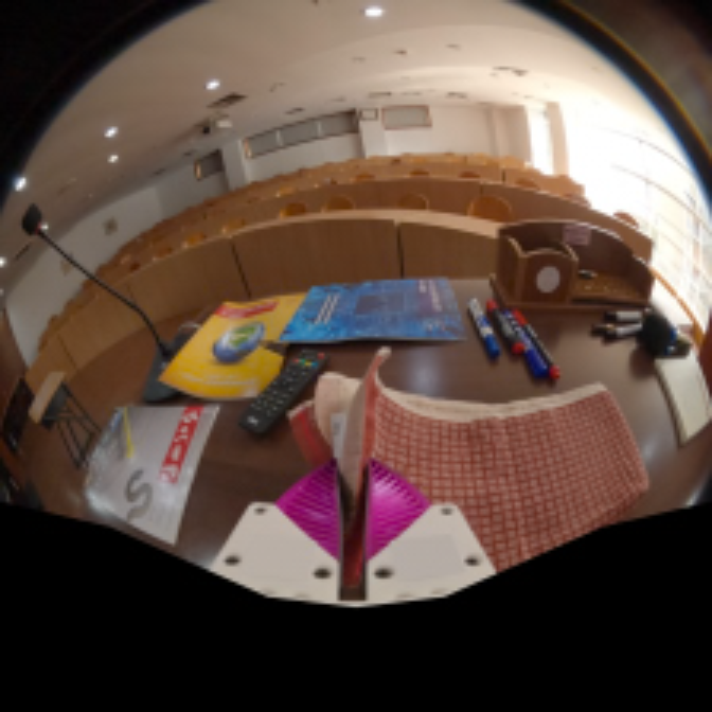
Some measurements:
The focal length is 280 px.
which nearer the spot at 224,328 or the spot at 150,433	spot at 150,433
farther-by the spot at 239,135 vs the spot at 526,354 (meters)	4.25
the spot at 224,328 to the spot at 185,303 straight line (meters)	2.98
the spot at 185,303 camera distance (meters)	2.82
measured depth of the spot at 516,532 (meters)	0.16
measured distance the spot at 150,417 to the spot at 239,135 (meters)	7.26
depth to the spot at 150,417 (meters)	0.35
